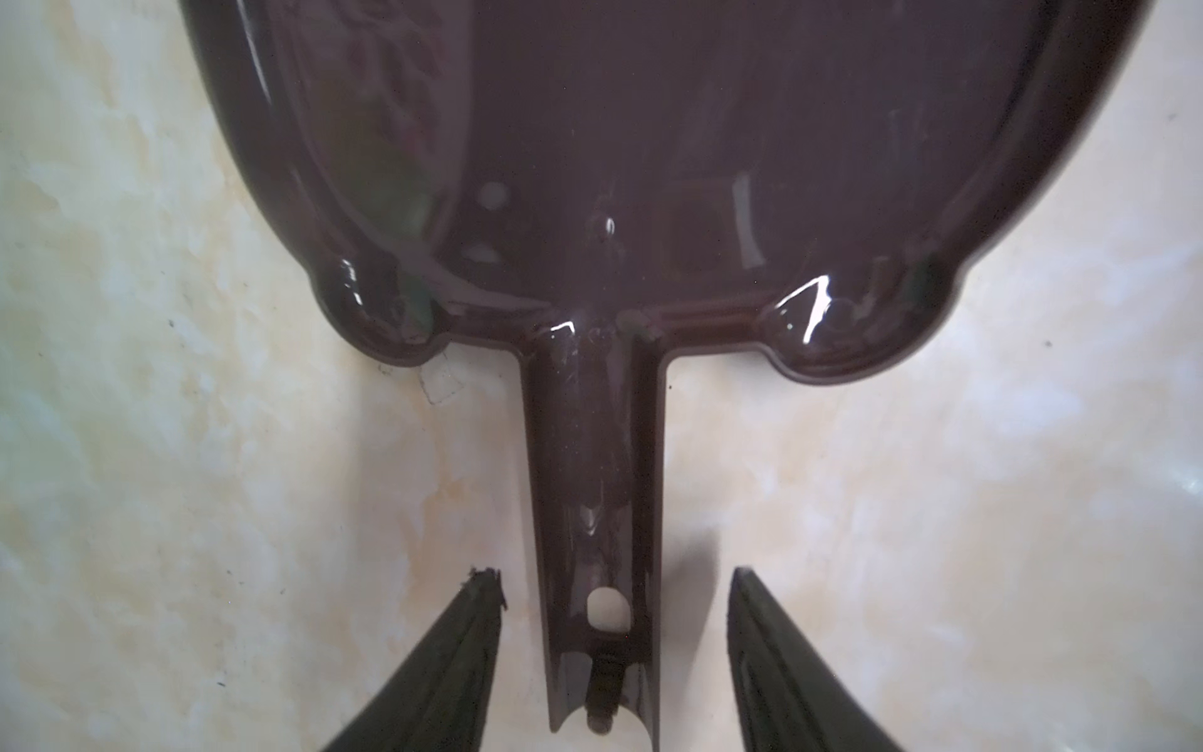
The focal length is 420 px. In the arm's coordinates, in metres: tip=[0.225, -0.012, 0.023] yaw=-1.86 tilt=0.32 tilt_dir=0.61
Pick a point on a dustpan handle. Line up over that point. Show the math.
Dustpan handle: pixel (596, 456)
Going straight down, the gripper lands at: (617, 556)
Offset right in the picture ≈ -0.005 m
Offset up in the picture ≈ 0.025 m
Picture right, in the arm's axes = (cos(yaw), sin(yaw)) = (cos(-1.86), sin(-1.86)) = (-0.285, -0.958)
Picture up, in the arm's axes = (-sin(yaw), cos(yaw)) = (0.958, -0.285)
Move = offset right * picture right + offset up * picture up = -0.005 * (-0.285, -0.958) + 0.025 * (0.958, -0.285) = (0.025, -0.002) m
New position = tip + move = (0.225, -0.012) + (0.025, -0.002) = (0.250, -0.014) m
Length of the move = sqrt(0.025^2 + (-0.002)^2) = 0.025 m
Lined up to begin with (within 0.02 m)? 0.025 >= 0.02, so no
